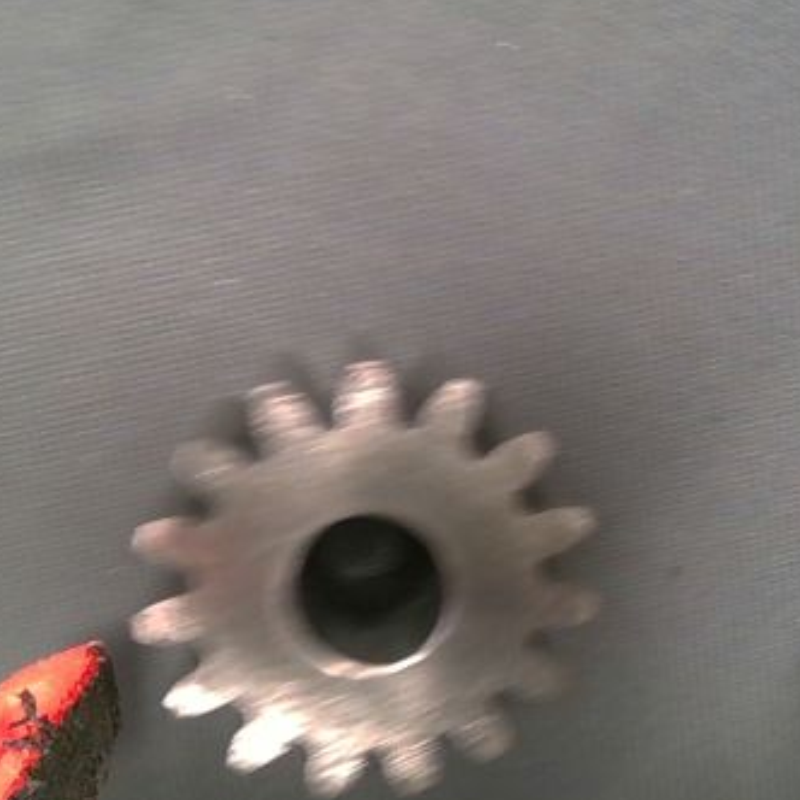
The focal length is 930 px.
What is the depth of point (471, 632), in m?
0.09
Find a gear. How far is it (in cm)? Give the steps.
Position in the image: (420, 480)
Edge pixels: (357, 365), (369, 755)
Apparent size = √((369 − 357)² + (755 − 365)²) = 390 px
True size ≈ 3.8 cm
Depth = focal length × true size ÷ apparent size = 930 × 3.8 ÷ 390 = 9.1 cm
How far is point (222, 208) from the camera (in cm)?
10.0
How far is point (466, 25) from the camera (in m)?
0.10
